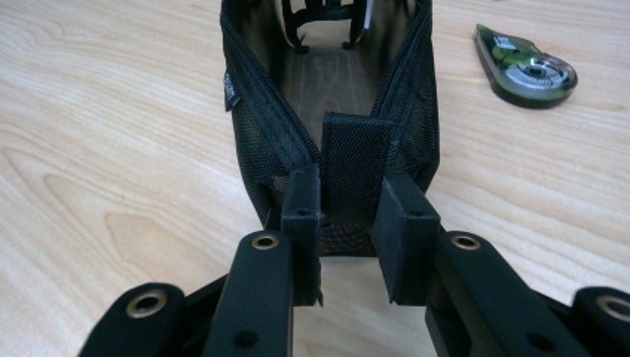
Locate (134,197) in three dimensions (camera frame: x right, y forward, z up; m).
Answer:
(-0.101, 0.181, -0.011)

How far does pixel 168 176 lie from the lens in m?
0.190

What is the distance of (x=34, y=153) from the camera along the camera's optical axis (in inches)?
8.20

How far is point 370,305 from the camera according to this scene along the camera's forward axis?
5.35 inches

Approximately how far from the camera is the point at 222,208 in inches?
6.80

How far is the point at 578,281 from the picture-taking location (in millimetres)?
139

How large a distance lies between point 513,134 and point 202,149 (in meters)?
0.193

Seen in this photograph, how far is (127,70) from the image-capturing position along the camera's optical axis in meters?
0.269

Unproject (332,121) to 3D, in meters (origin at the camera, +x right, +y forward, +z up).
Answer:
(0.004, 0.081, 0.014)

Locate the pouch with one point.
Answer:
(327,89)

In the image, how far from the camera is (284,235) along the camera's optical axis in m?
0.074

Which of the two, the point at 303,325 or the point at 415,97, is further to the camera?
the point at 303,325

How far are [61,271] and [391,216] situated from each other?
16.2 centimetres

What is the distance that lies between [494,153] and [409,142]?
0.388 ft

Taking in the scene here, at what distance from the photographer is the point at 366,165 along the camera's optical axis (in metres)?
0.086

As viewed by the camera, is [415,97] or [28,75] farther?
[28,75]

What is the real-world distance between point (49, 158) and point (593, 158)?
12.96 inches

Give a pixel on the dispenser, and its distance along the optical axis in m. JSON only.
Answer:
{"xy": [525, 67], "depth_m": 0.219}

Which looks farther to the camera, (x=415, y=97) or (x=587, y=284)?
(x=587, y=284)
